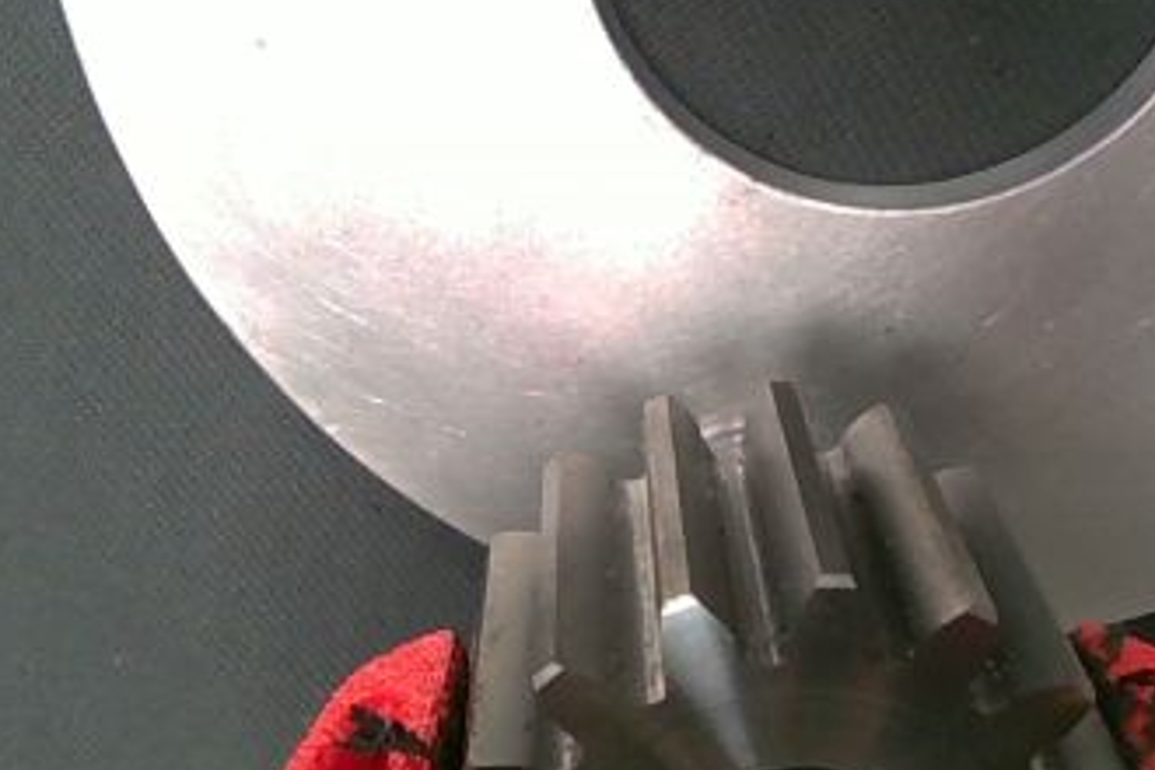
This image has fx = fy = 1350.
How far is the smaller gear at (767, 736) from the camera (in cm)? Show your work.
True size ≈ 3.9 cm
Edges: (475, 721), (1115, 754)
Size in the image = √((1115 − 475)² + (754 − 721)²) = 641 px
Distance from the camera = focal length × true size / size in the image = 1350 × 3.9 / 641 = 8.2 cm
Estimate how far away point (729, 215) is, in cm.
11.7
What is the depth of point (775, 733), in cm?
7.8
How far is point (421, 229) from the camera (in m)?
0.118
